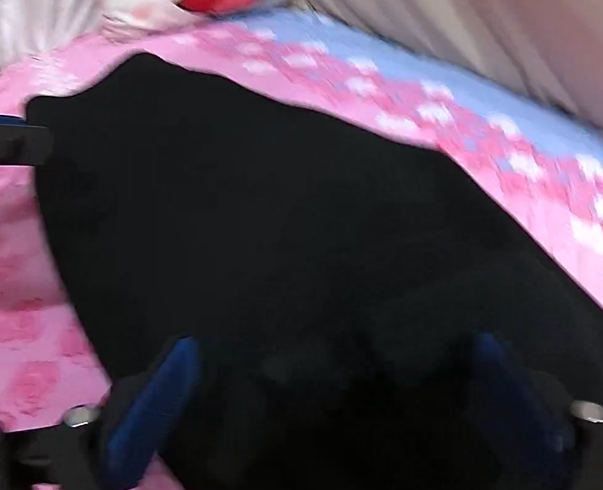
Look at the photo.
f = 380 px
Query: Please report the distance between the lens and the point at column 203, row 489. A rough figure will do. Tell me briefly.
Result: Depth: 12 centimetres.
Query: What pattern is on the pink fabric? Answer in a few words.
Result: a floral print
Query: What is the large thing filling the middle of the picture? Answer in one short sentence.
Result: It is a large piece of plain black cloth, possibly a garment.
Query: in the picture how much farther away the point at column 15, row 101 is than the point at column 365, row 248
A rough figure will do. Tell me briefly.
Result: Approximately 20 centimetres.
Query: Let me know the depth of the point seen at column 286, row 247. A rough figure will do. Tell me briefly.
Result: About 19 centimetres.
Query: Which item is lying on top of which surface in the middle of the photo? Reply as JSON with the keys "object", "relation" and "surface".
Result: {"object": "black cloth", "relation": "on", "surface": "pink patterned bedding"}
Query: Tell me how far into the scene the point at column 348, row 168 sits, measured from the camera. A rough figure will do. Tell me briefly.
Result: 23 centimetres, roughly.
